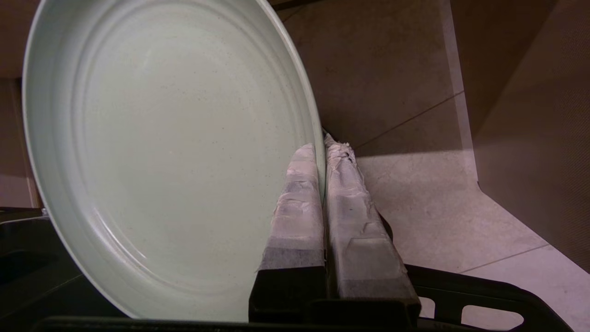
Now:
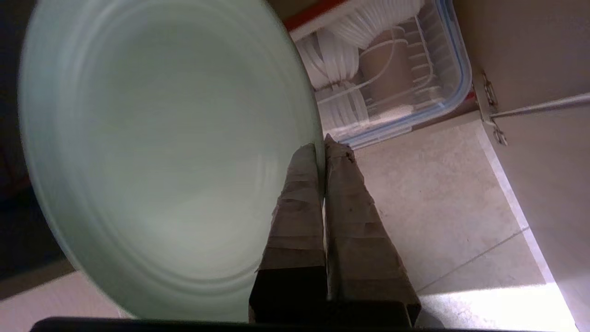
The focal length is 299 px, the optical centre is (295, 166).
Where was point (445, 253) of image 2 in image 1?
[380, 115]
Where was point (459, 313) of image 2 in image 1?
[379, 178]
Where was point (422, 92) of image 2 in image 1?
out of view
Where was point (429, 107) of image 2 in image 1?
out of view
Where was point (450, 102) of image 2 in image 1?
out of view
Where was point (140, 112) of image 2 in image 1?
out of view
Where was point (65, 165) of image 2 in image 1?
out of view
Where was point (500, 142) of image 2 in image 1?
out of view
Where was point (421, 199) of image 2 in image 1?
[369, 57]
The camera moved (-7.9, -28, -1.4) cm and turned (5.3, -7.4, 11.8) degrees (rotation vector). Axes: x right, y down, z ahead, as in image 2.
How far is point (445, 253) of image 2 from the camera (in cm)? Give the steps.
Match in image 1: (380, 115)
Lens distortion: small
Without the rotation = (380, 115) rotated by (-5.3, 7.4, -11.8) degrees = (412, 121)
Parallax in y = 121 - 253 = -132 px
Pixels from centre = 121 - 166 = -45 px
Depth = (focal length × move down - pixels from centre × move ahead) / parallax = (299 × (-28) - (-45) × (-1.4)) / (-132) = (-8372 - 63) / (-132) = -8435 / (-132) = 63.9 cm
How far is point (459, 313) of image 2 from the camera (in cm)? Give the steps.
Match in image 1: (379, 178)
Lens distortion: small
Without the rotation = (379, 178) rotated by (-5.3, 7.4, -11.8) degrees = (426, 184)
Parallax in y = 184 - 313 = -129 px
Pixels from centre = 184 - 166 = 18 px
Depth = (focal length × move down - pixels from centre × move ahead) / parallax = (299 × (-28) - 18 × (-1.4)) / (-129) = (-8372 - (-25.2)) / (-129) = -8346.8 / (-129) = 64.7 cm
